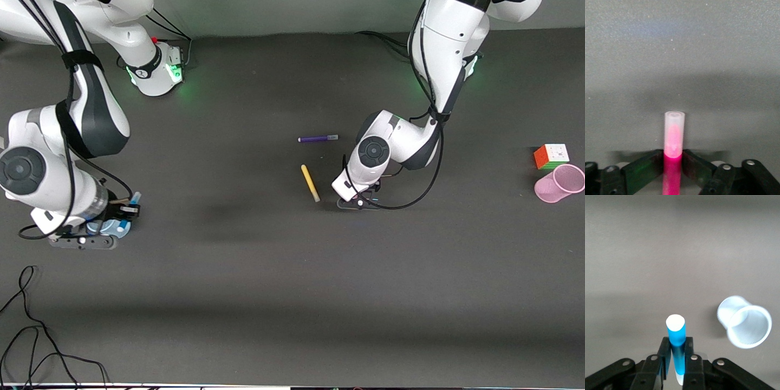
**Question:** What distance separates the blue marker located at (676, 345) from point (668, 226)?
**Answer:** Roughly 28.3 cm.

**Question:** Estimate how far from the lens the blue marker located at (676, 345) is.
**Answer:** I'd say 14.5 cm.

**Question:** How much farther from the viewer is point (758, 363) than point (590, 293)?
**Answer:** 7.5 cm, approximately.

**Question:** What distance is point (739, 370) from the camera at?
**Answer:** Its depth is about 10.1 cm.

